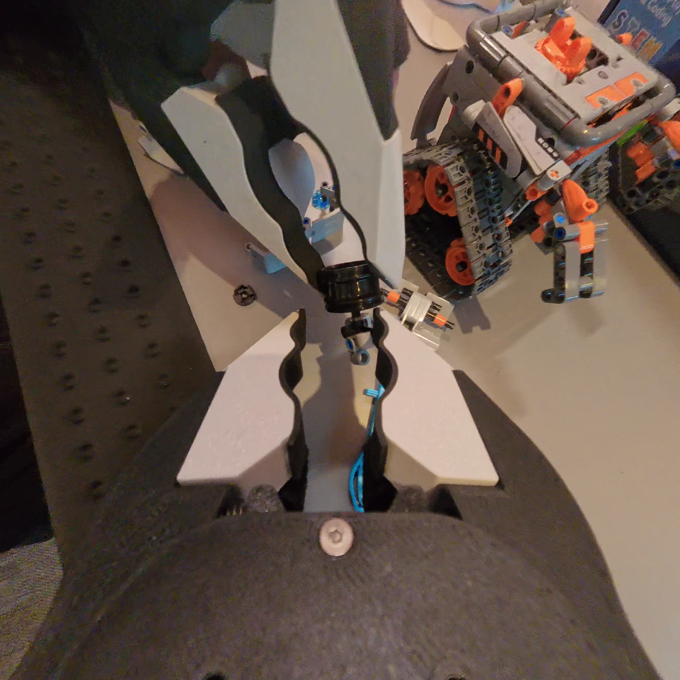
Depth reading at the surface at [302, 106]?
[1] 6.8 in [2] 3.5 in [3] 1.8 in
[2] 3.5 in
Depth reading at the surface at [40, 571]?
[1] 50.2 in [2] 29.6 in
[2] 29.6 in
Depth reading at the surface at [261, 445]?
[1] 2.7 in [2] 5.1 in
[1] 2.7 in
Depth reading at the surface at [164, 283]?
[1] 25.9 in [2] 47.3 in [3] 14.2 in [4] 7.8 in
[4] 7.8 in
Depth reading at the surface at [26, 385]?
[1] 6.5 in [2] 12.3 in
[1] 6.5 in
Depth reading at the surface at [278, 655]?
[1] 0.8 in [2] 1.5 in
[2] 1.5 in
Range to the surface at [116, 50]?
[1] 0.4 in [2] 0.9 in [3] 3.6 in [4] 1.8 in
[3] 3.6 in
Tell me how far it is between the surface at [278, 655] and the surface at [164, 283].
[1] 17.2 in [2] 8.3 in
[2] 8.3 in
